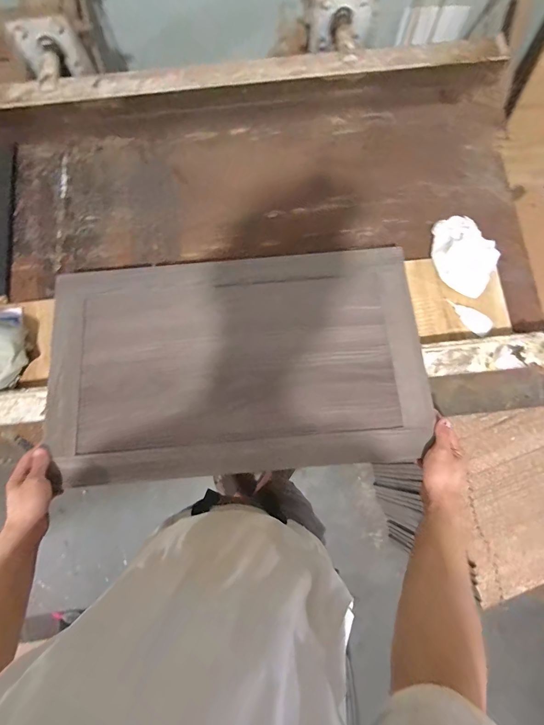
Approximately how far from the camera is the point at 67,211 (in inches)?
28.52

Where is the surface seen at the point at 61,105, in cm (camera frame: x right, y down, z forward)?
(-46.1, -56.3, 73.9)

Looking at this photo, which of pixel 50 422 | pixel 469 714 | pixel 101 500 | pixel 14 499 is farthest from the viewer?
pixel 101 500

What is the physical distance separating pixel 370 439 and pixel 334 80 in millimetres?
741

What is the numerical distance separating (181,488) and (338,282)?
1191 millimetres

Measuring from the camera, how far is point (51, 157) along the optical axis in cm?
73.8

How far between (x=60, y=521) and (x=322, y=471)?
40.38 inches

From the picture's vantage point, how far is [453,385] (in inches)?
25.57

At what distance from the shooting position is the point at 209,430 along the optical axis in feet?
1.823

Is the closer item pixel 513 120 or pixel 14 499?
pixel 14 499

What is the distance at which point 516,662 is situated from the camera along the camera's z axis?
1455 mm

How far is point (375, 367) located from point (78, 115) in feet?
2.726

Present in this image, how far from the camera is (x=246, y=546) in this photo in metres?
0.426

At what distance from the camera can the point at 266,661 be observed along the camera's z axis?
0.242 meters

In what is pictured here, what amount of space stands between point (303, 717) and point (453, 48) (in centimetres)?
112.5

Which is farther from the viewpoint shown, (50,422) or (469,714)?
(50,422)

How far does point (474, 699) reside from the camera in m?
0.318

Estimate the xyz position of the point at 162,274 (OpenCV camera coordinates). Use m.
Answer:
(-0.205, -0.166, 0.635)

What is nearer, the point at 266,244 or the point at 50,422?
the point at 50,422

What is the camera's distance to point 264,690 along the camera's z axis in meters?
0.220

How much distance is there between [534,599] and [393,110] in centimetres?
193.2

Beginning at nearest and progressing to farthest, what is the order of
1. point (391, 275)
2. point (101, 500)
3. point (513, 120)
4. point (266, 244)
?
point (391, 275) → point (266, 244) → point (513, 120) → point (101, 500)

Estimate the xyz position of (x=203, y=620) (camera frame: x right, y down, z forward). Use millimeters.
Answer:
(-55, 208, 271)
